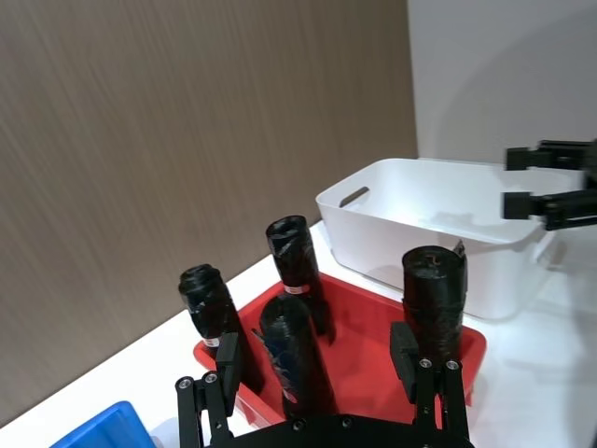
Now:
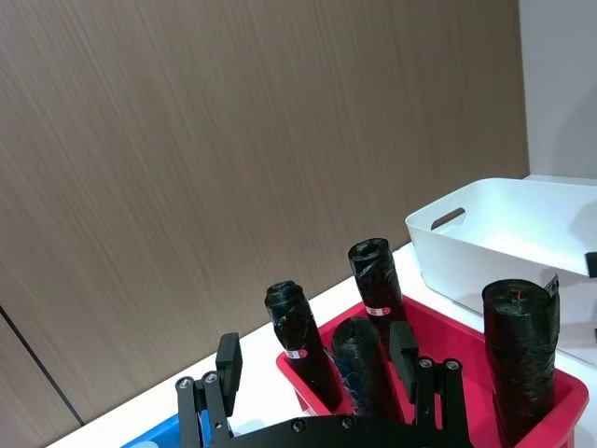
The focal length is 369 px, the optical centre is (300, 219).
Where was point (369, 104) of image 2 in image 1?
[277, 81]
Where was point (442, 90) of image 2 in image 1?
[345, 72]
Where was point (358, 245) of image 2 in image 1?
[275, 224]
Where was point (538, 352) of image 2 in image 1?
[451, 310]
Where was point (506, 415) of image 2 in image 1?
hidden
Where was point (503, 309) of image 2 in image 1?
[422, 273]
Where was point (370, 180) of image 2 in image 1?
[279, 160]
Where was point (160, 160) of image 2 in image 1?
[37, 132]
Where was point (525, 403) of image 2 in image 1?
[439, 358]
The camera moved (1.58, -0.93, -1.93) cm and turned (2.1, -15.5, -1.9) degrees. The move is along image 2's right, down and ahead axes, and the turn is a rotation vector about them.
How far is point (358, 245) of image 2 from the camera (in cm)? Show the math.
Same point in image 1: (275, 224)
Lens distortion: small
Without the rotation = (275, 224) rotated by (-2.1, 15.5, 1.9) degrees = (376, 239)
Disparity in x = 376 − 358 = 18 px
Pixels from centre = 376 − 300 = 76 px
Depth = (focal length × move right − pixels from centre × move ahead) / disparity = (369 × 1.58 − 76 × (-1.93)) / 18 = (583.02 − (-146.68)) / 18 = 729.7 / 18 = 40.5 cm
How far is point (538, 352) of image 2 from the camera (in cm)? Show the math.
Same point in image 1: (451, 310)
Lens distortion: small
Without the rotation = (451, 310) rotated by (-2.1, 15.5, 1.9) degrees = (584, 349)
Disparity in x = 584 − 538 = 46 px
Pixels from centre = 584 − 300 = 284 px
Depth = (focal length × move right − pixels from centre × move ahead) / disparity = (369 × 1.58 − 284 × (-1.93)) / 46 = (583.02 − (-548.12)) / 46 = 1131.14 / 46 = 24.6 cm
